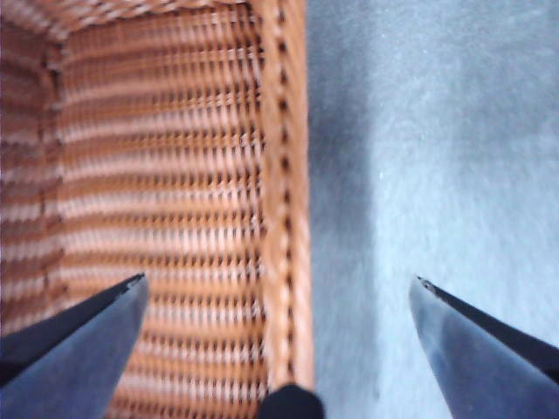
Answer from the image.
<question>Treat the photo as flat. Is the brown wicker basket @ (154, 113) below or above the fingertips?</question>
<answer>above</answer>
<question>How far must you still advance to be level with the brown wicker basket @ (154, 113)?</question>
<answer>about 105 millimeters</answer>
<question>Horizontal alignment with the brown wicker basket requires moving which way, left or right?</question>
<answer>left</answer>
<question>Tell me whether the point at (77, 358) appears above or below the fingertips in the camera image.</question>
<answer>below</answer>
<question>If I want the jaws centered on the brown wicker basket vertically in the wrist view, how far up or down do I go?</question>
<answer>43 millimeters up</answer>
